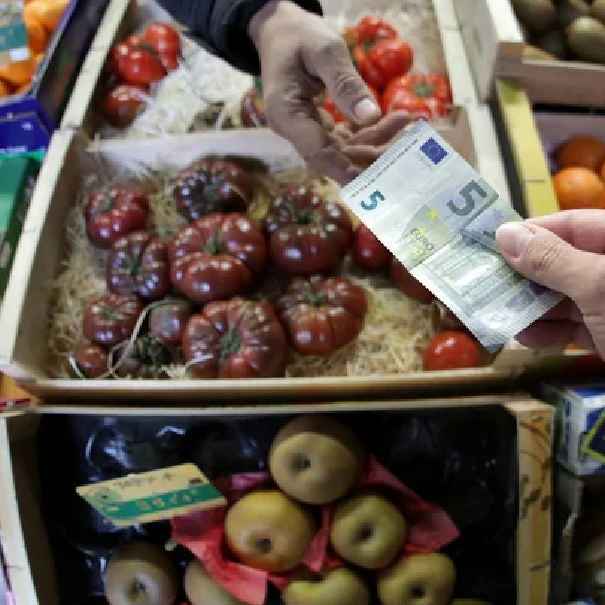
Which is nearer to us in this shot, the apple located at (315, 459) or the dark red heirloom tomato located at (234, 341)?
The apple
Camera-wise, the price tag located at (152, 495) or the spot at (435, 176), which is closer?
The spot at (435, 176)
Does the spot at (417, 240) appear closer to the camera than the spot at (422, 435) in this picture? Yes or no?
Yes
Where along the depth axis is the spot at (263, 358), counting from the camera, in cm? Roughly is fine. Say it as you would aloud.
Sixty-seven centimetres
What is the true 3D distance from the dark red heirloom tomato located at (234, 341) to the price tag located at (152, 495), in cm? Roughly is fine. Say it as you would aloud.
Fifteen centimetres
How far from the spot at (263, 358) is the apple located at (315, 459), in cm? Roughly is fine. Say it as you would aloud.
Twelve centimetres
